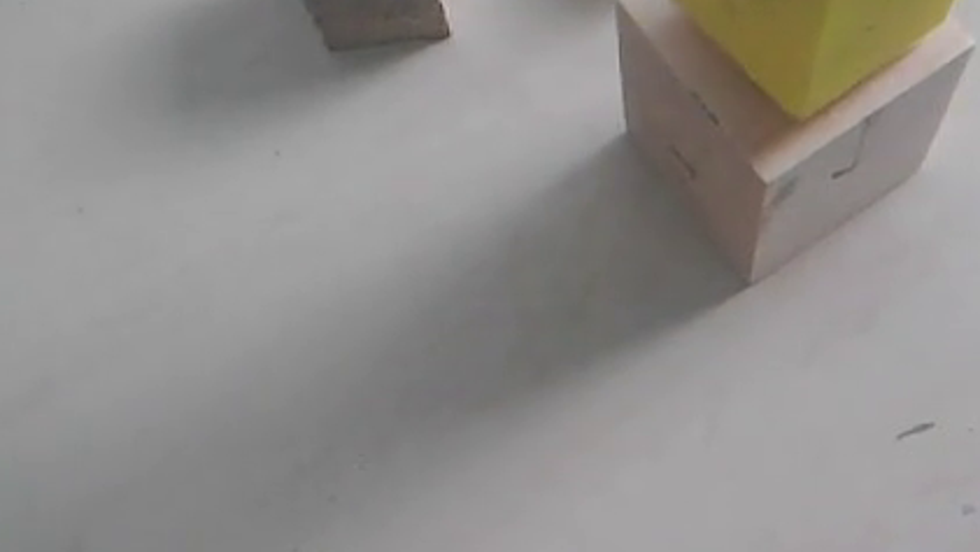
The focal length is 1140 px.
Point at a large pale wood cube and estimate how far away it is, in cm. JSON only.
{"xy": [804, 154], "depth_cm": 33.9}
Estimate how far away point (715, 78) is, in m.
0.34
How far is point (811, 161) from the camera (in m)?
0.35
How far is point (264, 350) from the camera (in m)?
0.42
